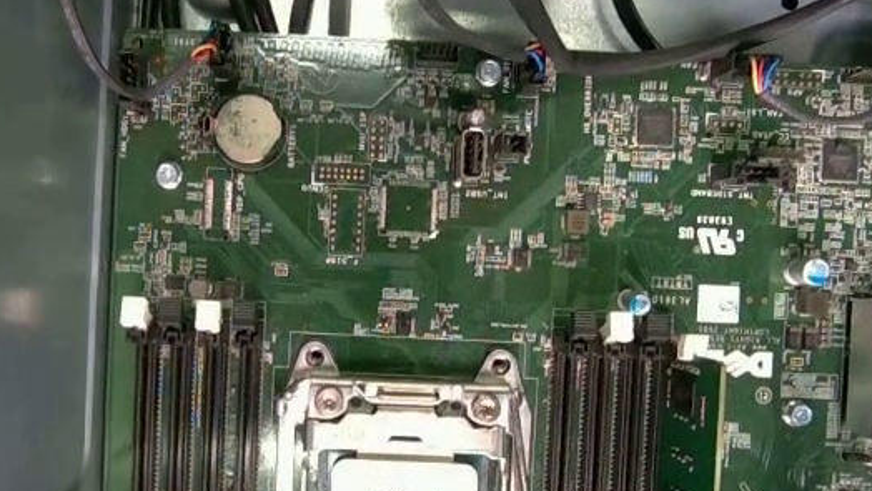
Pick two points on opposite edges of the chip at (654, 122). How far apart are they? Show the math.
Physical size ≈ 1.3 cm
Opposite edges: (654, 105), (654, 147)
Apparent size = 147 - 105 = 42 px
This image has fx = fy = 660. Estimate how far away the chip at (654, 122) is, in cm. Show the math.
Distance from the camera = focal length · physical size / apparent size = 660 · 1.3 / 42 = 20.4 cm
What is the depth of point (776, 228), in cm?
20.0
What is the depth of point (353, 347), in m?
0.20
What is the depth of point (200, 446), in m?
0.20
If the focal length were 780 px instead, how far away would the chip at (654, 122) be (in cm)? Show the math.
Distance from the camera = focal length · physical size / apparent size = 780 · 1.3 / 42 = 24.1 cm
